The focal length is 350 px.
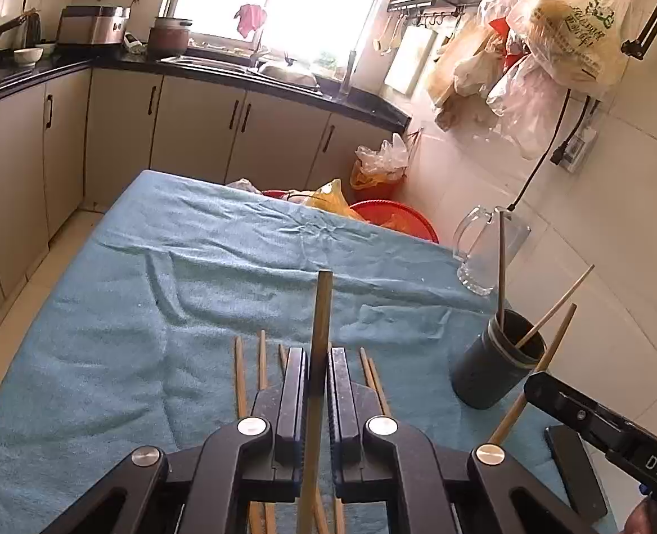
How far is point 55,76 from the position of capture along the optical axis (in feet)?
2.611

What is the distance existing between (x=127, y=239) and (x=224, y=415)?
251 millimetres

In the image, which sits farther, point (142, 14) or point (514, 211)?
point (142, 14)

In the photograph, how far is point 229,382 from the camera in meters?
0.286

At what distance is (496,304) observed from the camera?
588 millimetres

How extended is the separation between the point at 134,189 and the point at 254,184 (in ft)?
3.541

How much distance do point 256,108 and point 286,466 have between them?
1451 mm

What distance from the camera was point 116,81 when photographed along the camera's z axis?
1.107 meters

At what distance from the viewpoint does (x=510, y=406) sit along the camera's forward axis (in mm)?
385

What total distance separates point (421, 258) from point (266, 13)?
154.4cm

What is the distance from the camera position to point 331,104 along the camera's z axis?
1.343m

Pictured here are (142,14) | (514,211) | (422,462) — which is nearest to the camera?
(422,462)

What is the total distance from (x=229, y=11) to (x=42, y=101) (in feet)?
3.956

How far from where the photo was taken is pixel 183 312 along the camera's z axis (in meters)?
0.327

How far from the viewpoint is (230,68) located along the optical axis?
4.418 feet

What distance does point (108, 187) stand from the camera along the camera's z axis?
139.5cm

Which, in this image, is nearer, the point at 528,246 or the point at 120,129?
the point at 528,246

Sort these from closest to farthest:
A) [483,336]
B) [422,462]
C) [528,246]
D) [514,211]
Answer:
1. [422,462]
2. [483,336]
3. [528,246]
4. [514,211]

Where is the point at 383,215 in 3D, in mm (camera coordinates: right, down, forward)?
(173, -161, 1065)

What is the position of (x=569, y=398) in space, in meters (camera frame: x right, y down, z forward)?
(0.124, 0.067, 0.136)

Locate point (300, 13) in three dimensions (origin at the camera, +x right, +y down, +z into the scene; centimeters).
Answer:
(-14.3, -141.1, 155.0)

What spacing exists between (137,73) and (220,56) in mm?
581

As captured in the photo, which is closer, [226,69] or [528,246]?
[528,246]
